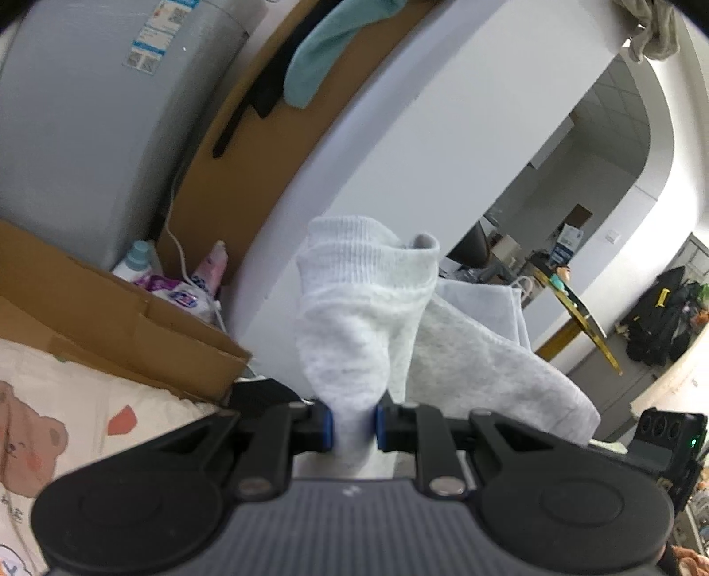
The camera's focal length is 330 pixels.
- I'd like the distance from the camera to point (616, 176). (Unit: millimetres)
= 2225
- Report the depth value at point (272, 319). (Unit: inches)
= 23.1
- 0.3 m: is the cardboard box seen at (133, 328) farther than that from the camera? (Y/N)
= Y
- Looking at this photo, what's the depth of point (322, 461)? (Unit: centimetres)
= 10.9
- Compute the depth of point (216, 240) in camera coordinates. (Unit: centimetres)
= 79.6
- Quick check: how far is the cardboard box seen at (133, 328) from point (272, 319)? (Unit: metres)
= 0.285
